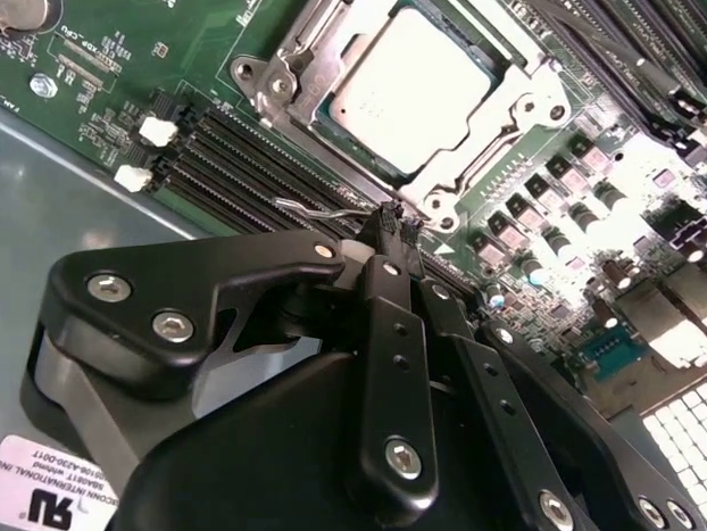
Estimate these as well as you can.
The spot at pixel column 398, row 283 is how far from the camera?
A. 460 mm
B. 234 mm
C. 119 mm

C.

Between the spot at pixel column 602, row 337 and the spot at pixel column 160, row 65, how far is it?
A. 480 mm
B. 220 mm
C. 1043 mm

B.

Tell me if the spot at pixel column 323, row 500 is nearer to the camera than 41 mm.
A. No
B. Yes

A.

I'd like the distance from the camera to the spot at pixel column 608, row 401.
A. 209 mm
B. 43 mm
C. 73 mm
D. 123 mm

A.

